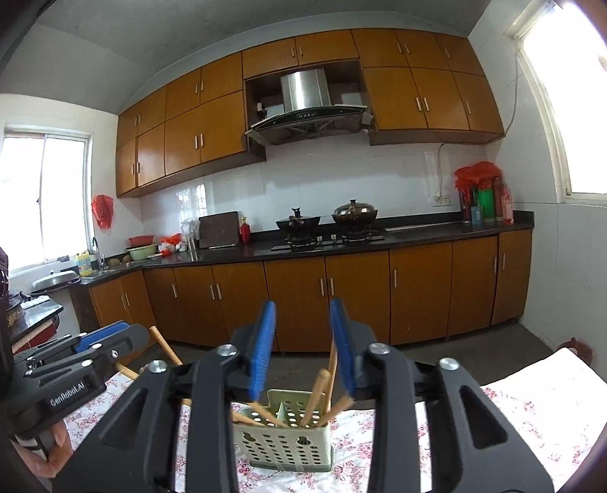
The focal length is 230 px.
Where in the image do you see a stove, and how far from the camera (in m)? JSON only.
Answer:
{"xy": [326, 235], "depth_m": 1.604}

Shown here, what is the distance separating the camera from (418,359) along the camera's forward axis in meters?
1.243

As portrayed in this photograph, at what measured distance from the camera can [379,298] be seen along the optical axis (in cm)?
133.9

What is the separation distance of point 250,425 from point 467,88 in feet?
7.138

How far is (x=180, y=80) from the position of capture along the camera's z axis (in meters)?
1.540

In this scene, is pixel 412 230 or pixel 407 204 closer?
pixel 412 230

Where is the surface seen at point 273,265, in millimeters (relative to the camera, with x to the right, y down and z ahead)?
(-179, 118, 1418)

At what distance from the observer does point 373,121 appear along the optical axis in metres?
1.406

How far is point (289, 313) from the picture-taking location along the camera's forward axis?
1.453 m

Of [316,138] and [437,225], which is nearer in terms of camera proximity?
[437,225]

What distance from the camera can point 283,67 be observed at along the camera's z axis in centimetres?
139.1

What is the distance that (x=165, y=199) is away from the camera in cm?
217.5

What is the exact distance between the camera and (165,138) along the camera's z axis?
1.650m

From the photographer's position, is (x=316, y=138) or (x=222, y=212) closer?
(x=316, y=138)

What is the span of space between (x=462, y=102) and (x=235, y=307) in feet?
7.381

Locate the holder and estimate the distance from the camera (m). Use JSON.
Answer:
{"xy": [285, 444], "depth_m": 0.212}

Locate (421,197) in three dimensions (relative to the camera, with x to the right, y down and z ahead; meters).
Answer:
(0.971, -0.402, 1.724)

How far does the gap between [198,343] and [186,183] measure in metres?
1.524

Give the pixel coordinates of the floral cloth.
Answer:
(531, 410)

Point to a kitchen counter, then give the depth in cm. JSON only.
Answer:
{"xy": [379, 243], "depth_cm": 130.8}

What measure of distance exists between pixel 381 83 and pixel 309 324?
173.6 cm
